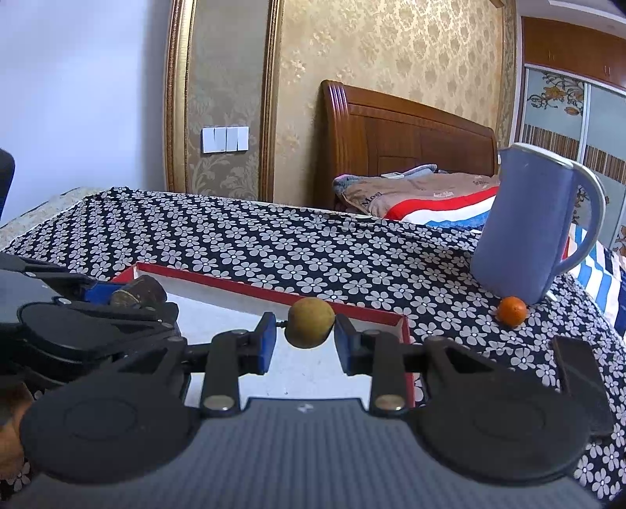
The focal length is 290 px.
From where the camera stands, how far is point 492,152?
6.594ft

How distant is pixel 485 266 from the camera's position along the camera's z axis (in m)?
0.405

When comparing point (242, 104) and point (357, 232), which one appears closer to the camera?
point (357, 232)

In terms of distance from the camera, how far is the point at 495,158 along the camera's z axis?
6.754 ft

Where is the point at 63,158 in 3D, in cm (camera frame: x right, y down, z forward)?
(-83.8, -31.1, 72.5)

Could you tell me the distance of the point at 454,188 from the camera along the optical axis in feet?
4.337

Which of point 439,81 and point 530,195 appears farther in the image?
point 439,81

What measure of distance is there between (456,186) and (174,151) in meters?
1.323

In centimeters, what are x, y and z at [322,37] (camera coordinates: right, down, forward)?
(8.2, -91.1, 102.4)

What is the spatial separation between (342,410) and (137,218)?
1.972ft

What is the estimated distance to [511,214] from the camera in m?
0.359

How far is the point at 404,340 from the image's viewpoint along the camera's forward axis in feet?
0.832

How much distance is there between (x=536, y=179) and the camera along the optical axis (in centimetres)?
31.1

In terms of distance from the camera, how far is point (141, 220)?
52.9 cm

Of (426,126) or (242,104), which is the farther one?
(426,126)

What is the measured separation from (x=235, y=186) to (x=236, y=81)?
1.313ft

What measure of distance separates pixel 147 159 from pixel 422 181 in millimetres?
1200
